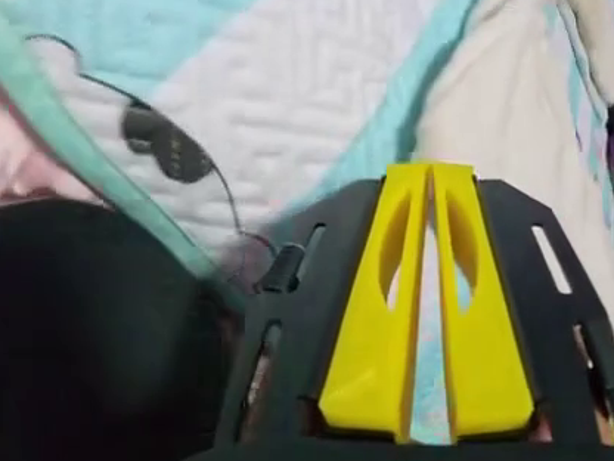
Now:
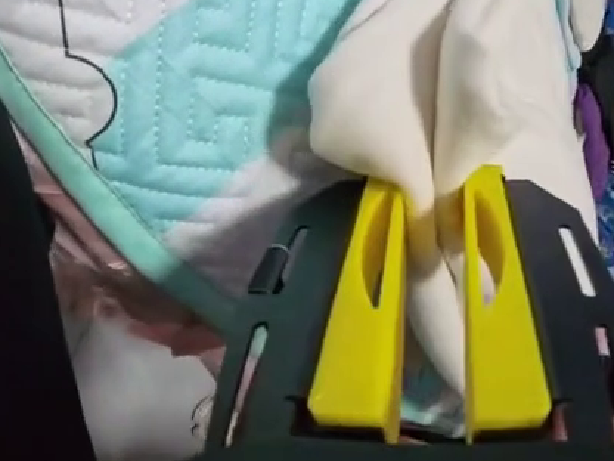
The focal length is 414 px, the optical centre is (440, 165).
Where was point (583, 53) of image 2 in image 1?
[610, 106]
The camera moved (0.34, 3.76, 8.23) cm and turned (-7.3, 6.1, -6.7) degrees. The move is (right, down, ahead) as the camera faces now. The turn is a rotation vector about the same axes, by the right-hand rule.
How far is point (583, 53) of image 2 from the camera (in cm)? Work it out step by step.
In image 1: (610, 106)
Lens distortion: too large to triangulate
Depth ≈ 104.3 cm
